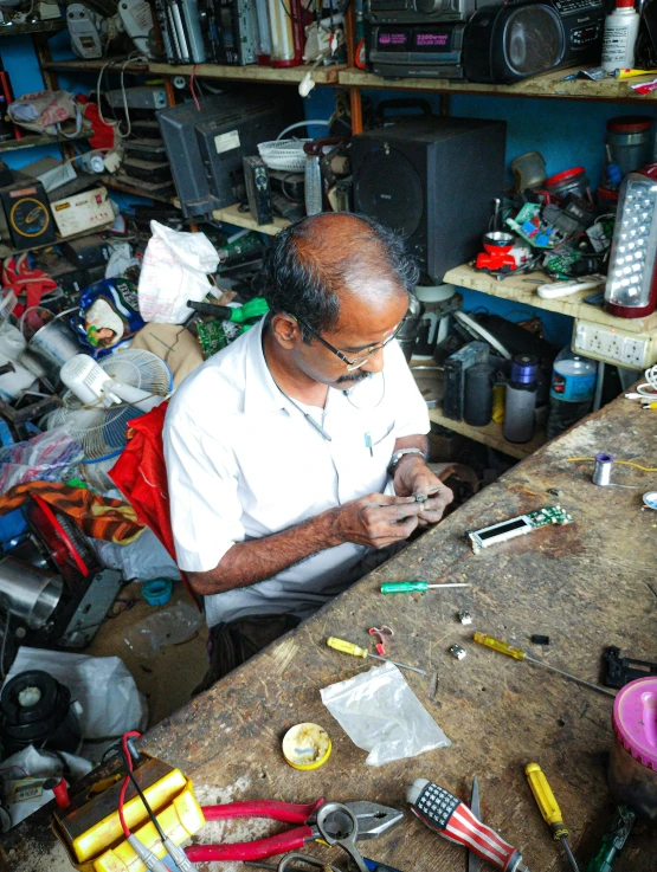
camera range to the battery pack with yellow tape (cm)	77.2
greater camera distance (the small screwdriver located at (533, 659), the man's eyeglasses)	man's eyeglasses
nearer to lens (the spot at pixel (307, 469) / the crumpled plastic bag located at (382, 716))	crumpled plastic bag located at (382, 716)
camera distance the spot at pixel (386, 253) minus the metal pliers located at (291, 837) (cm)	27.0
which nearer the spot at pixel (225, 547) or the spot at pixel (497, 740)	spot at pixel (497, 740)
